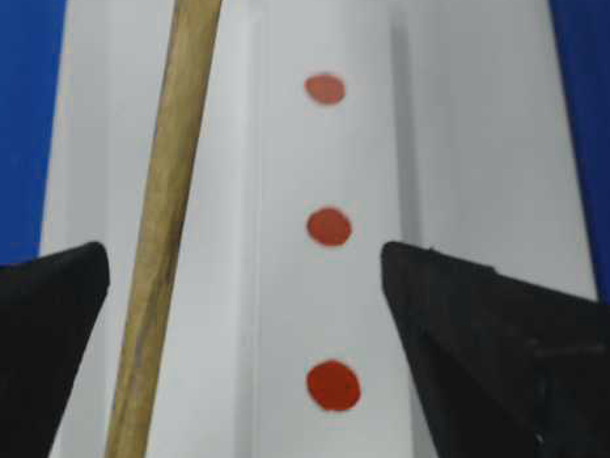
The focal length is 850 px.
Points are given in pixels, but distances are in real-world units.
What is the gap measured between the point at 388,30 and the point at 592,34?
0.345 ft

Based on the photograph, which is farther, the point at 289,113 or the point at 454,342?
the point at 289,113

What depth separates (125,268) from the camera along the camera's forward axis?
34.0 cm

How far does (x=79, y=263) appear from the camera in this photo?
13.8cm

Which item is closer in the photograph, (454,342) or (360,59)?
(454,342)

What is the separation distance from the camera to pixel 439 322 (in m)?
0.127

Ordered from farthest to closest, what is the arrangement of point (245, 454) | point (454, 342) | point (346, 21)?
1. point (346, 21)
2. point (245, 454)
3. point (454, 342)

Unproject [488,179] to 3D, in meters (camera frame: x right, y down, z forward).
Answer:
(0.081, -0.022, 0.379)

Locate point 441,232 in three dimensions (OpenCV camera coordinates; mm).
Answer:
(58, 1, 365)

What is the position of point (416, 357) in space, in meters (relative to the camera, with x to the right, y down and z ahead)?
(0.019, 0.022, 0.147)

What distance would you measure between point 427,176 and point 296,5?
9.8cm

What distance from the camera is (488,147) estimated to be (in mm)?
385

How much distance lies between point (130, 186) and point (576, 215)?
193 mm

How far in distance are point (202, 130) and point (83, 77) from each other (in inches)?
2.31

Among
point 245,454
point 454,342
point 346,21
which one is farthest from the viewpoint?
point 346,21

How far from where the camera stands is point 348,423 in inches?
12.25

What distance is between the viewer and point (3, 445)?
11.9 cm

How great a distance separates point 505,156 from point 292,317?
13.0 centimetres

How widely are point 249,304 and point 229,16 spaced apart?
0.142 m

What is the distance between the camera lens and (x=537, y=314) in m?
0.105

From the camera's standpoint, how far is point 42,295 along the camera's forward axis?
0.120 meters

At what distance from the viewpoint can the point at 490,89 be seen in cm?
39.8
